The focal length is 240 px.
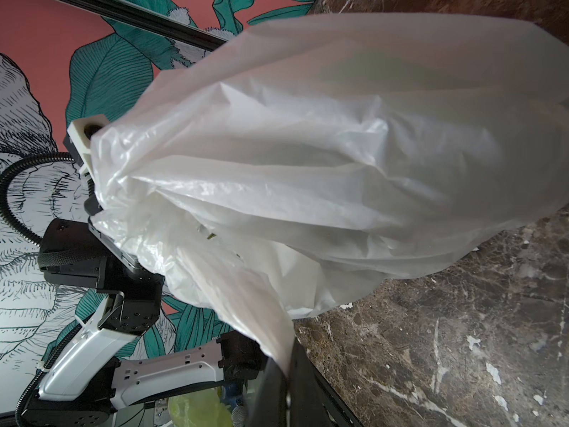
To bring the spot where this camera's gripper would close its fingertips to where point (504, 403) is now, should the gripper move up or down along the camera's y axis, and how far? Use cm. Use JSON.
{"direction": "down", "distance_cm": 9.4}

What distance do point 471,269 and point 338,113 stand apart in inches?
9.03

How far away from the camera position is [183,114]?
8.9 centimetres

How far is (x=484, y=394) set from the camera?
0.678 ft

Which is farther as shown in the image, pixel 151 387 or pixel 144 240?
pixel 151 387

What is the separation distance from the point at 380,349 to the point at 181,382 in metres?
0.377

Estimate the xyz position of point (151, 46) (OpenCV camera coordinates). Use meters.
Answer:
(-0.384, -0.447, 0.698)

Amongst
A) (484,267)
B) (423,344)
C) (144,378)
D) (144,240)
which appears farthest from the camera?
(144,378)

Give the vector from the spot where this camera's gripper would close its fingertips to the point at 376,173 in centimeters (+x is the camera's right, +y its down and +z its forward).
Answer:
(3.1, -6.6, -1.1)

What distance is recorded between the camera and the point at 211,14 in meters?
0.659

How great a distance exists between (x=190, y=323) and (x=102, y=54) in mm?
768

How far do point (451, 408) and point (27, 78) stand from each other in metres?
0.991

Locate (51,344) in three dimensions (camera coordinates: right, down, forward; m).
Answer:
(-0.617, 0.322, 0.622)

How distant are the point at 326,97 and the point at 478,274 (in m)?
0.233

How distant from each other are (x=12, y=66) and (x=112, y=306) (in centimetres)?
67.5

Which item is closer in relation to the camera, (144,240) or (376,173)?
(376,173)

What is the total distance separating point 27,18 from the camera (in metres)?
0.587

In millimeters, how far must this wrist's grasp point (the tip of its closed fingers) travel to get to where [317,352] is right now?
398

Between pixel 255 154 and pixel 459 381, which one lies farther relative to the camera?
pixel 459 381

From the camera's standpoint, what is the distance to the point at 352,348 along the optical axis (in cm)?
35.8

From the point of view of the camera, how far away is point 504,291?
20.1 centimetres

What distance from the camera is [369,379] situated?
325mm

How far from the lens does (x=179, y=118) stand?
0.090 m

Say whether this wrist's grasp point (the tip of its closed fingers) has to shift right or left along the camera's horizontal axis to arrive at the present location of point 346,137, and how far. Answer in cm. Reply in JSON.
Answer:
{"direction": "right", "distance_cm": 2.1}

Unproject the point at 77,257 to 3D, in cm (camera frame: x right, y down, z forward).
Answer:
(-22.7, 4.4, 26.0)

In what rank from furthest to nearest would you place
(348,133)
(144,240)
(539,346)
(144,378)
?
(144,378) → (539,346) → (144,240) → (348,133)

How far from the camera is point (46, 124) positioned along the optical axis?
602mm
